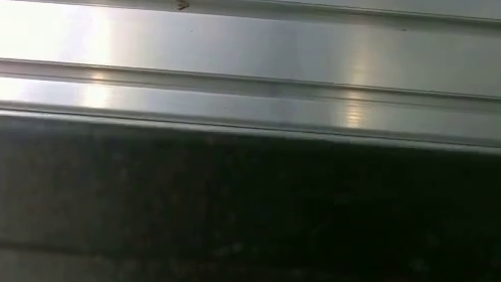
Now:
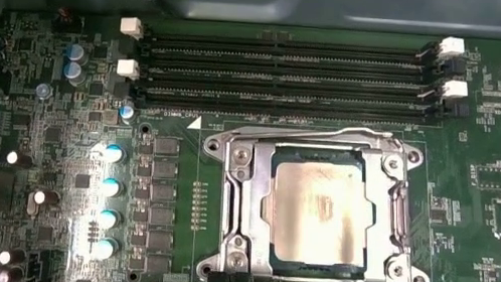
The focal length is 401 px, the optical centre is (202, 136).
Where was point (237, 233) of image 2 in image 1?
out of view
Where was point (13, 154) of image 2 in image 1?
out of view
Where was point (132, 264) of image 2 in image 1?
out of view
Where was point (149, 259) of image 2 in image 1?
out of view
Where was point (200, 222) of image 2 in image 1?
out of view
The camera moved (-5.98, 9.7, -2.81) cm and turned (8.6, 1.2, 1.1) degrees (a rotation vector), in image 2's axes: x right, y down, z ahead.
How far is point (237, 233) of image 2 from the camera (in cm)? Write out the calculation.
Same point in image 1: out of view, so can't triangulate
Estimated depth ≈ 17.5 cm
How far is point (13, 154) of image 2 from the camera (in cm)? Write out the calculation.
Same point in image 1: out of view, so can't triangulate
Estimated depth ≈ 17.1 cm
